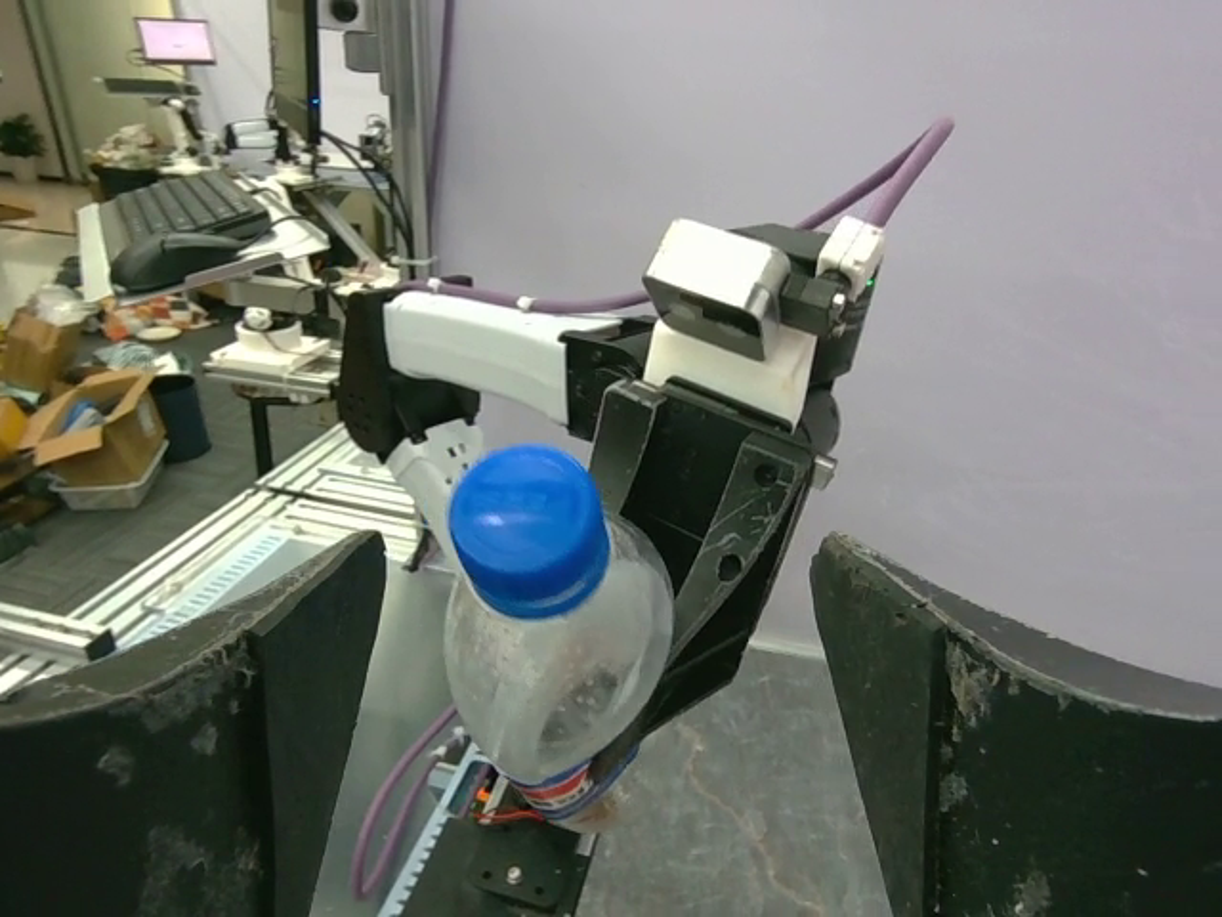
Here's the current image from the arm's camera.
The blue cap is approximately 1.1 in in width.
